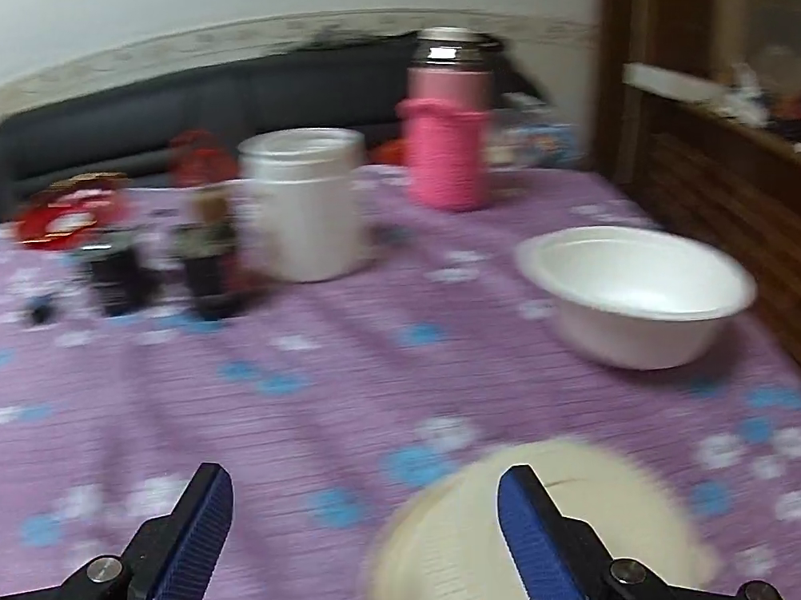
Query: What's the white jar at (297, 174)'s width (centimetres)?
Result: Something like 7.7 cm.
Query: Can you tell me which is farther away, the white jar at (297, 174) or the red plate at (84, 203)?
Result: That would be the red plate.
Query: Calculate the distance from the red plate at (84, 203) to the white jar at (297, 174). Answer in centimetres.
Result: Estimated: 40.1 cm.
